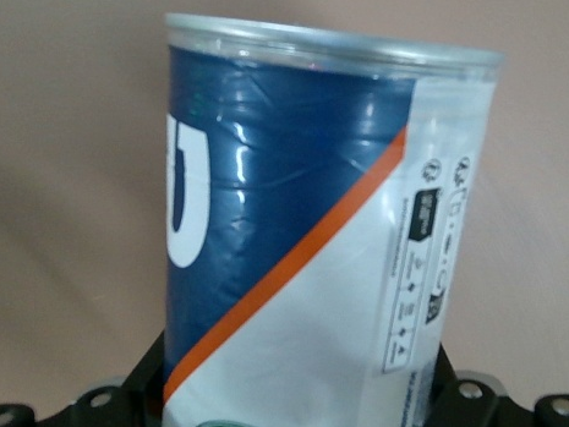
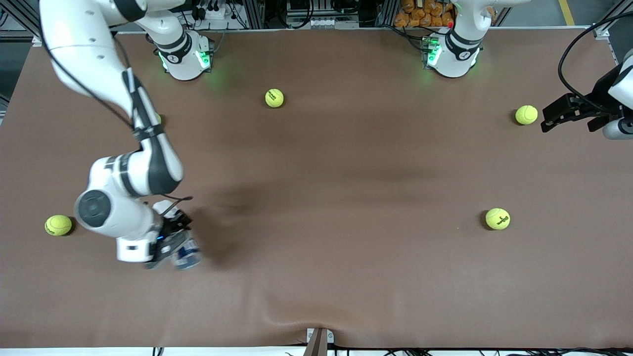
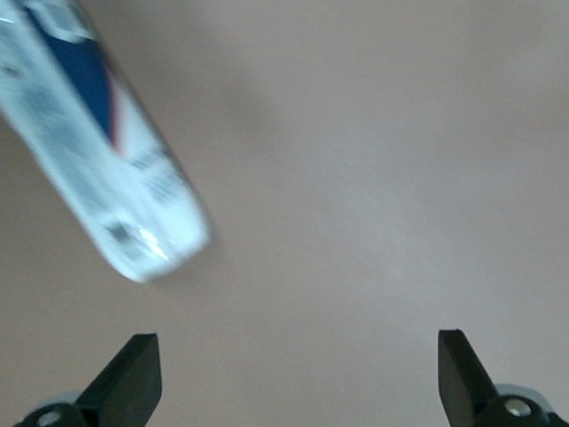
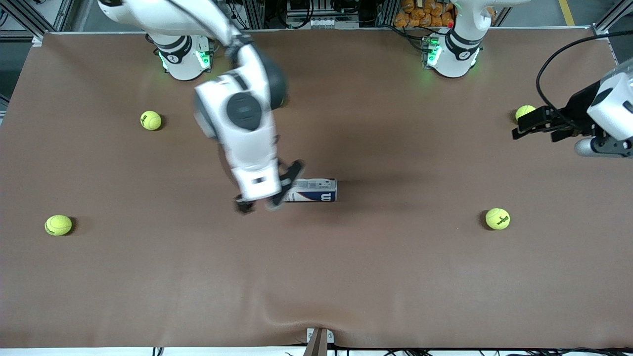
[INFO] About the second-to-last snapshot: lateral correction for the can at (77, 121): Left
